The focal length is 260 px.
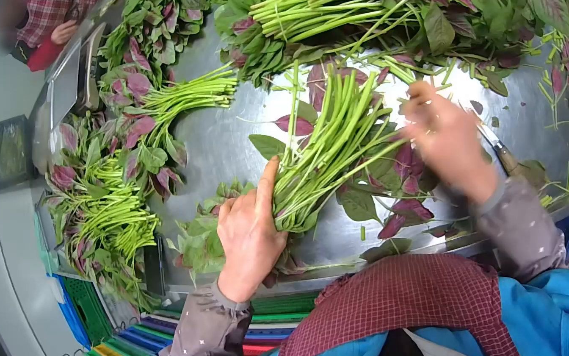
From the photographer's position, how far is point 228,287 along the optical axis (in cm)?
28.3

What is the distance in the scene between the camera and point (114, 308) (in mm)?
1353

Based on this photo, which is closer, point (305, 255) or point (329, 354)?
point (329, 354)

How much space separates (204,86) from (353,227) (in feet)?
1.307

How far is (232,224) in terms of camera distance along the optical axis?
30.1cm

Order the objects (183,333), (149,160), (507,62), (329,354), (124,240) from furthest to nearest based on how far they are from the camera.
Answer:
1. (124,240)
2. (149,160)
3. (507,62)
4. (183,333)
5. (329,354)

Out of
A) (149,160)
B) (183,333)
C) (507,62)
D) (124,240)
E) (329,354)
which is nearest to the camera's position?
(329,354)

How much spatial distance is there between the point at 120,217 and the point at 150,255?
7.94 inches

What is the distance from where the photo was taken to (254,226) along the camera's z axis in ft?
0.953

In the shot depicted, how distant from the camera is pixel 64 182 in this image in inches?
21.25

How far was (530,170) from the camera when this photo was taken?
29.2 centimetres

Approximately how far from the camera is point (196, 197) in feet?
1.830

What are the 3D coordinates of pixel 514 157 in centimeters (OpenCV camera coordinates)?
(37.9, -3.1, 30.2)

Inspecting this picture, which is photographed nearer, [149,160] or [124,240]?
[149,160]

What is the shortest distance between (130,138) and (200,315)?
446mm

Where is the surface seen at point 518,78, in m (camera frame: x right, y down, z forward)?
(0.409, -0.171, 0.288)

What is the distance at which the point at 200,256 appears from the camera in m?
0.329

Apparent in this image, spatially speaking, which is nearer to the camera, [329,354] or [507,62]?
[329,354]

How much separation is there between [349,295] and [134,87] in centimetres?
60.8

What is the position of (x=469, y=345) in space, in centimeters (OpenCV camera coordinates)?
(14.6, 13.7, 13.6)

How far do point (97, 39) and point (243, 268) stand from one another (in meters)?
0.871

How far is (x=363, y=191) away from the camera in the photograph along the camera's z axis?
1.381 ft

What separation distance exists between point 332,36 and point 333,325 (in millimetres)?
432
